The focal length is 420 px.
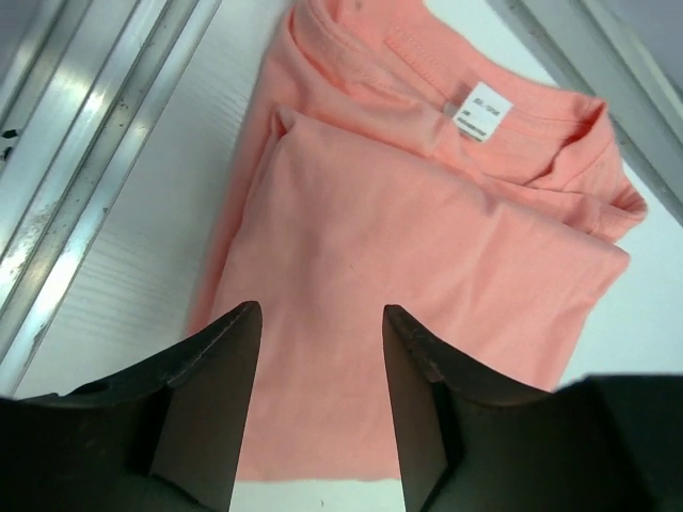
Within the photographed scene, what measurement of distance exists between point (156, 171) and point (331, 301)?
104 mm

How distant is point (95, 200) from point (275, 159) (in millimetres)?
80

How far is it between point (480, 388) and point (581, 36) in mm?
248

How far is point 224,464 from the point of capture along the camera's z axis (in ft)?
0.33

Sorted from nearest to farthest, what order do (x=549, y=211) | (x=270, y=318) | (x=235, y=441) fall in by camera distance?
(x=235, y=441), (x=270, y=318), (x=549, y=211)

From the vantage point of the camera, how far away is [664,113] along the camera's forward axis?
27.2 centimetres

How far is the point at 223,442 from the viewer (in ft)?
0.33

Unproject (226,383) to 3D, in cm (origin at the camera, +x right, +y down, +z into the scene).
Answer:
(-2.7, 3.0, 10.3)

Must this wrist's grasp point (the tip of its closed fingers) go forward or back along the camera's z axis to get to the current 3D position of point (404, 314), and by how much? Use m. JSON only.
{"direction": "back", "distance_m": 0.022}

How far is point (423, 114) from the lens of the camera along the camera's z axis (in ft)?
0.69

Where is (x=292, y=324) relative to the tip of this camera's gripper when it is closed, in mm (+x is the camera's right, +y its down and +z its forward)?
(-17, 15, 66)

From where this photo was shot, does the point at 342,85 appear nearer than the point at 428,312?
Yes

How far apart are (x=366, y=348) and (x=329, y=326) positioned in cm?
2.7

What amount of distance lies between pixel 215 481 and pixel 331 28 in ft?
0.58

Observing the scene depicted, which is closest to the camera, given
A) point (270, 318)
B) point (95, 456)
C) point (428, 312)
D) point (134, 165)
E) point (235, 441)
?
point (95, 456)

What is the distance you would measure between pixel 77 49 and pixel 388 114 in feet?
0.44

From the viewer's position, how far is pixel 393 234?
215mm

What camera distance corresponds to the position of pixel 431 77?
0.21m

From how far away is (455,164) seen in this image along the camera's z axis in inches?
9.05

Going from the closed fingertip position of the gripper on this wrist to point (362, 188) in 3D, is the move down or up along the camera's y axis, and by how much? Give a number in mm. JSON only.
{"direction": "up", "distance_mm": 53}

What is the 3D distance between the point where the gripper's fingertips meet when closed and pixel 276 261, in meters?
0.06

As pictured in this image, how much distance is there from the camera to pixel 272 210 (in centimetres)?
19.0

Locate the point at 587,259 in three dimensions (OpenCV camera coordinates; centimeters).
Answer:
(15.1, -0.2, 24.9)

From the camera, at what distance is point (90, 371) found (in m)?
0.20

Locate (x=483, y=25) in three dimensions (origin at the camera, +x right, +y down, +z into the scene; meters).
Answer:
(0.076, -0.123, 0.214)

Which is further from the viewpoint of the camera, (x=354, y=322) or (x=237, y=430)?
(x=354, y=322)

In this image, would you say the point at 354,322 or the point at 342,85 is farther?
the point at 354,322
